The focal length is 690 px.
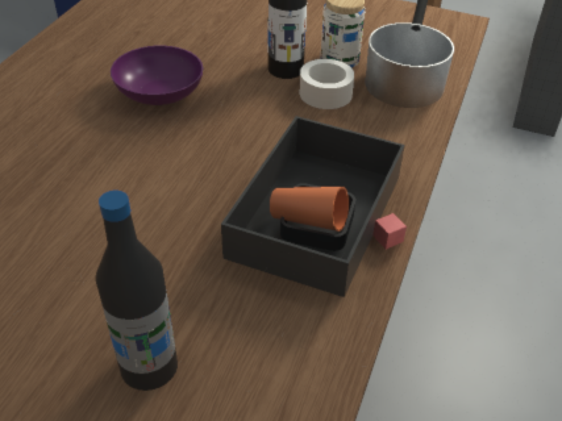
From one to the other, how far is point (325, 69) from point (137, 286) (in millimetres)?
789

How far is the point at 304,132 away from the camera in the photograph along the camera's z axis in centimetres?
123.1

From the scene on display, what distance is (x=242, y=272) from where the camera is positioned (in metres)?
1.05

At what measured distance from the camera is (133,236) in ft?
2.45

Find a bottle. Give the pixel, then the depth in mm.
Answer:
(134, 300), 771 mm

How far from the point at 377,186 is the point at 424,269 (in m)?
0.93

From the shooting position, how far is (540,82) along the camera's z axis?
96.42 inches

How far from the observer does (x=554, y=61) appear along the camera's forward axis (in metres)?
2.38

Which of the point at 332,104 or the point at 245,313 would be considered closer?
the point at 245,313

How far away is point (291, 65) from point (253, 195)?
1.396 ft

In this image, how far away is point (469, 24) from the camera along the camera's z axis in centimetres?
164.1

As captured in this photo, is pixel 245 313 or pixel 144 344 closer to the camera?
pixel 144 344

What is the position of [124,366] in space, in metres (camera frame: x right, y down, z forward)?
(-0.198, 0.197, 0.867)

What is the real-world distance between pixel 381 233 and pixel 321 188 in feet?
0.40

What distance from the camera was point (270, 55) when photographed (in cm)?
143.2

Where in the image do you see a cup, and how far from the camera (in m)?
[312,205], 1.051 m

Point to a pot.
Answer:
(411, 51)

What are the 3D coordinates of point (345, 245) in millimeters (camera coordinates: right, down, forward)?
(103, 56, 1090)

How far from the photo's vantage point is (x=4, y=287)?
3.345 ft
